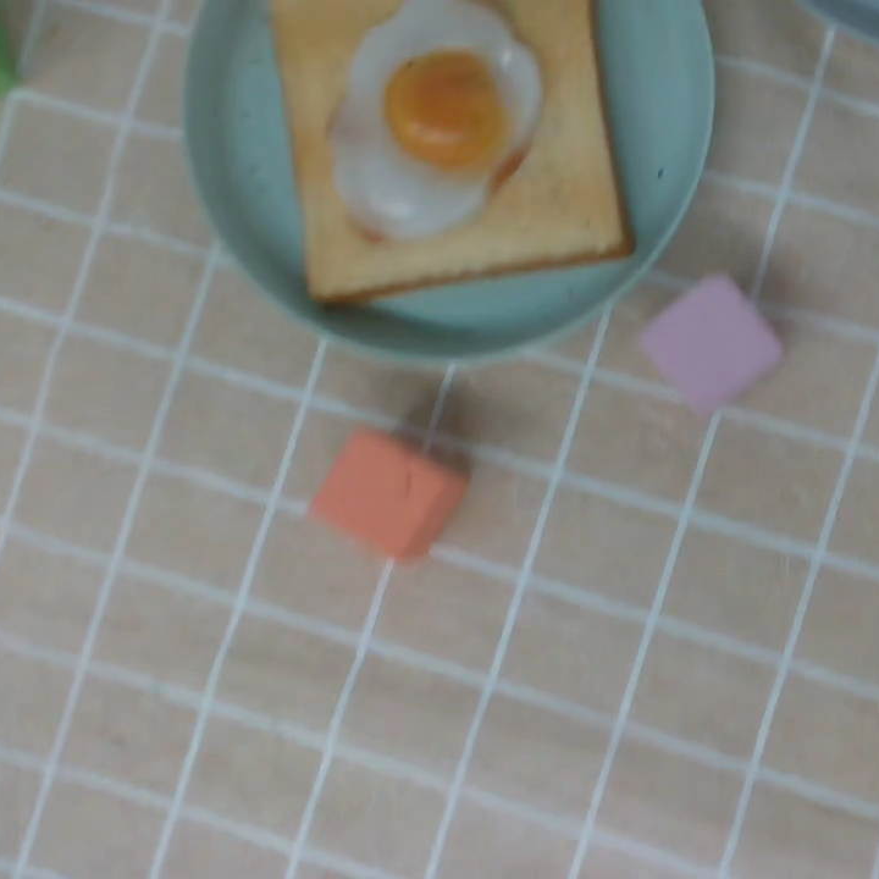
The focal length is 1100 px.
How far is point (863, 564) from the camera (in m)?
0.385
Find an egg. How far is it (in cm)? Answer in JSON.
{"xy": [441, 105], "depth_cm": 38.1}
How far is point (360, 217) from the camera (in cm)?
38.7
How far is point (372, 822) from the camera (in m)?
0.400
